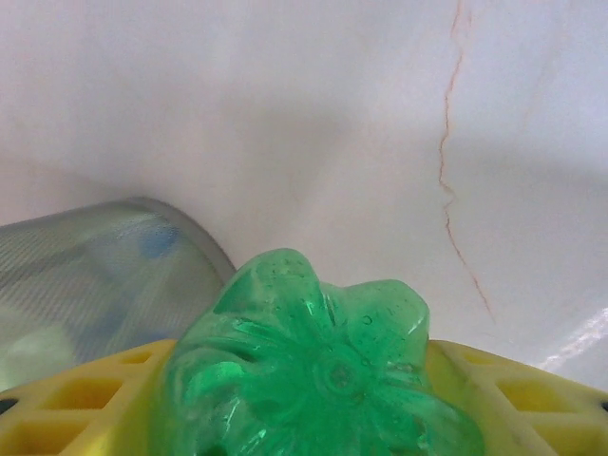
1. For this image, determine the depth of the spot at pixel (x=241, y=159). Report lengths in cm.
25.9
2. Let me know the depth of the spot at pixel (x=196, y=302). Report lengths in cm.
25.7
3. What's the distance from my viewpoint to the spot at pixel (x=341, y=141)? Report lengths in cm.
22.0
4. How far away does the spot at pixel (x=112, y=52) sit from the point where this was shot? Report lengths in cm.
28.5
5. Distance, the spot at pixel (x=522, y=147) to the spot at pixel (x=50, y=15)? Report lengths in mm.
365
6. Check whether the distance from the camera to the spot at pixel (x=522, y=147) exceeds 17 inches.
No
